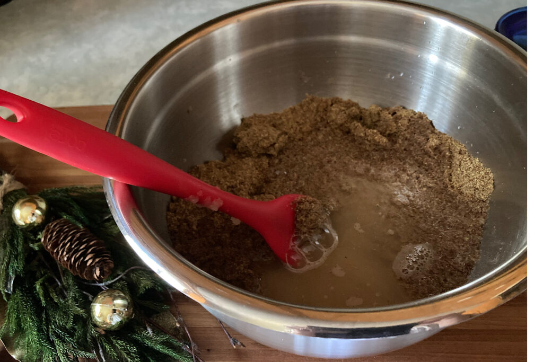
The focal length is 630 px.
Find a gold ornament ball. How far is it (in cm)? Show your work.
Location: (111, 309)
Endpoints: (90, 317), (131, 301)
Size in pixels = sqrt((131 - 90)**2 + (317 - 301)**2) = 44 px
True size ~ 2.7 cm
Depth = focal length * true size / size in pixels = 630 * 2.7 / 44 = 38.7 cm
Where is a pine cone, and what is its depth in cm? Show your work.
Location: (77, 250)
Endpoints: (45, 227), (110, 273)
Size in pixels = sqrt((110 - 45)**2 + (273 - 227)**2) = 80 px
True size ~ 5.3 cm
Depth = focal length * true size / size in pixels = 630 * 5.3 / 80 = 41.7 cm
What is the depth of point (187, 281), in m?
0.34
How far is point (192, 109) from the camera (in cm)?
48.5
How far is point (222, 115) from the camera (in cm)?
51.2
